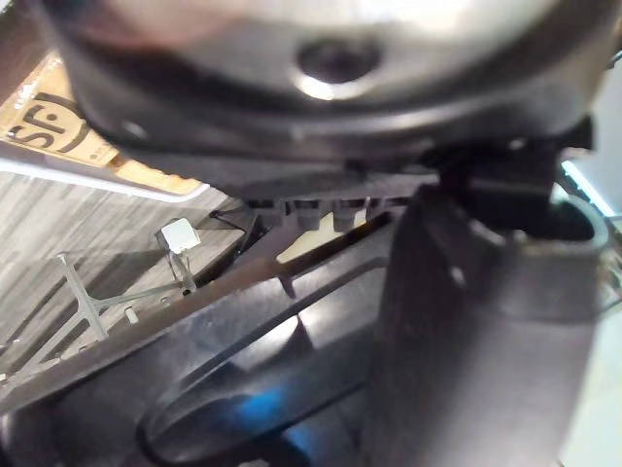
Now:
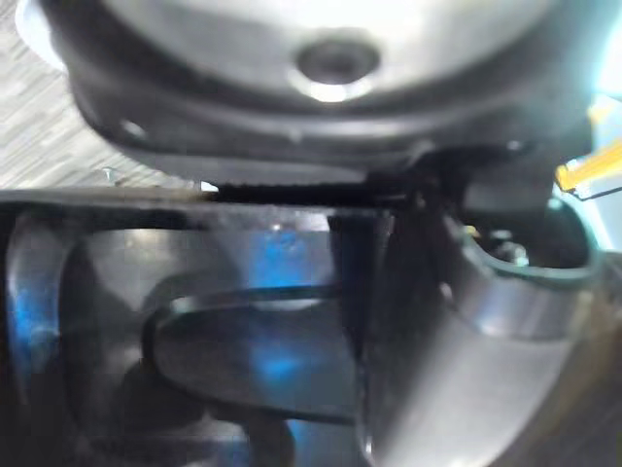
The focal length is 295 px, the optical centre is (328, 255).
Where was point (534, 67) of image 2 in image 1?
moved
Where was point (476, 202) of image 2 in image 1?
moved
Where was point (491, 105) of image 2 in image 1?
moved
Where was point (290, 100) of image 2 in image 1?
moved
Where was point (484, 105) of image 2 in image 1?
moved
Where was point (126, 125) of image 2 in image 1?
on the gripper
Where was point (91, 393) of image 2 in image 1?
out of view
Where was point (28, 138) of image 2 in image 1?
out of view
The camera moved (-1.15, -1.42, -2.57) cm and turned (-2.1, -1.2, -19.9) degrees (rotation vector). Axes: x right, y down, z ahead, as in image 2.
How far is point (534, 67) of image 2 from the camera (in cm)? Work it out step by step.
In image 1: it moved, so can't triangulate
Estimated depth ≈ 3.9 cm
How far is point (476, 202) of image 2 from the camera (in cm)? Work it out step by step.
In image 1: it moved, so can't triangulate
Estimated depth ≈ 4.9 cm
